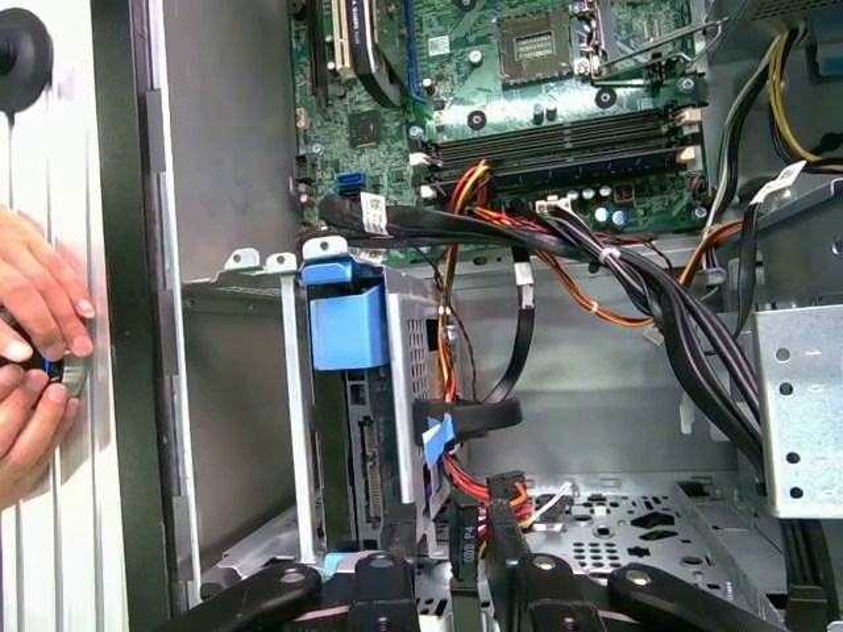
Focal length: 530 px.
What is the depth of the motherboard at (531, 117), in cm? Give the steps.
True size ≈ 23.9 cm
Opposite edges: (297, 117), (700, 117)
Size in the image = 700 − 297 = 403 px
Distance = focal length × true size / size in the image = 530 × 23.9 / 403 = 31.4 cm
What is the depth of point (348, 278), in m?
0.187
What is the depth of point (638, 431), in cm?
31.0
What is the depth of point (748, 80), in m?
0.276
